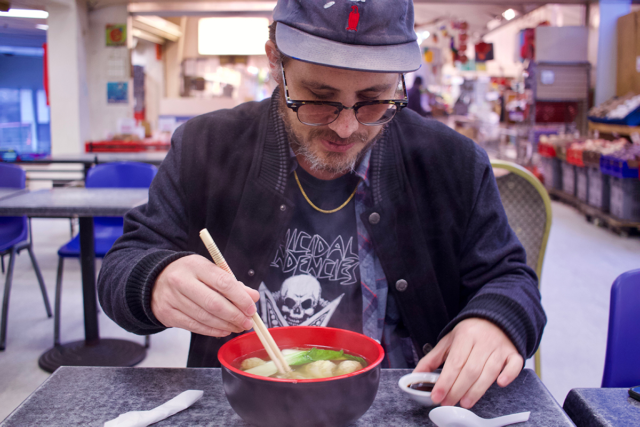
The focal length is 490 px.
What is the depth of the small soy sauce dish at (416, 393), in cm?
79.7
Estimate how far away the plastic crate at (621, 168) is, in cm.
488.7
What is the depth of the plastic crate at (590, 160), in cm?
553.1
